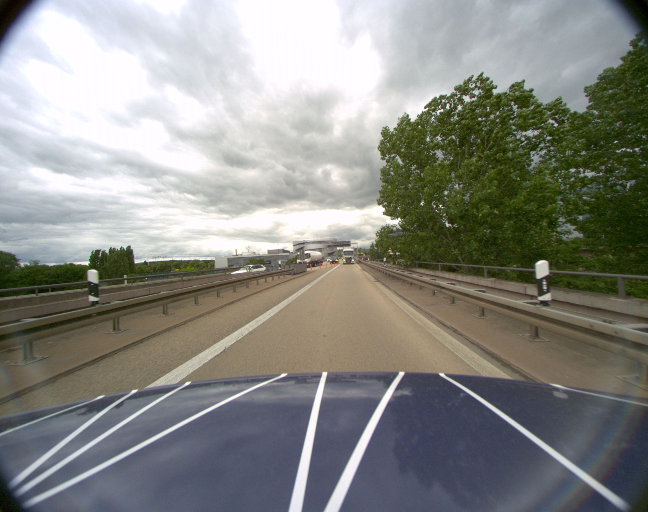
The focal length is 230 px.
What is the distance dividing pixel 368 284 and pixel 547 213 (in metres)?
7.93

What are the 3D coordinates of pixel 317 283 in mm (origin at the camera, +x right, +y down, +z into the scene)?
(-507, 1583, 14751)

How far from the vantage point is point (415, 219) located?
11860 mm

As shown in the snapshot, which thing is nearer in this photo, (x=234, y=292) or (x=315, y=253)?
(x=234, y=292)

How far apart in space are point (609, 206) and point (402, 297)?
19.3 m

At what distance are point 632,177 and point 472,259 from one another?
13.7 m

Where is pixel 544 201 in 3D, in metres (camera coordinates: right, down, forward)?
(8.28, -2.17, 8.61)

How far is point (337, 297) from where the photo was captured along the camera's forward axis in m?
9.18

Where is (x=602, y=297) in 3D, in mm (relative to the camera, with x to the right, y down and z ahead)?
(16398, 2328, 13477)

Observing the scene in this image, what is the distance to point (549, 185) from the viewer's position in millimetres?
8381

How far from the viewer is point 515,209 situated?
29.0ft

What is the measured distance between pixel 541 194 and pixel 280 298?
10.8 meters

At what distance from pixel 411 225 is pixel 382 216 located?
9.37 feet

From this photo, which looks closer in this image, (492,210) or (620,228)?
(492,210)

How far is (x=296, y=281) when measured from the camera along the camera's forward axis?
639 inches

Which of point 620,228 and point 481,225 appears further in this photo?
point 620,228

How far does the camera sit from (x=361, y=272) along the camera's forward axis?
72.9 ft

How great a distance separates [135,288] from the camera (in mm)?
11458

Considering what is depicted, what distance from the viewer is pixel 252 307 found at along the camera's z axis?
7.76 meters

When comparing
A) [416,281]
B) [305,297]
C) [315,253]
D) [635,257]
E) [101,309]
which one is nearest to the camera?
[101,309]

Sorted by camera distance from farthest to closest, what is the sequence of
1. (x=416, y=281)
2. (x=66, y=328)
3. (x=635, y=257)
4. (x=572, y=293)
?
(x=635, y=257)
(x=572, y=293)
(x=416, y=281)
(x=66, y=328)

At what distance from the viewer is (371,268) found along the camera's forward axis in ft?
90.3

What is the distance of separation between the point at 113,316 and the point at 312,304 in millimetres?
5153
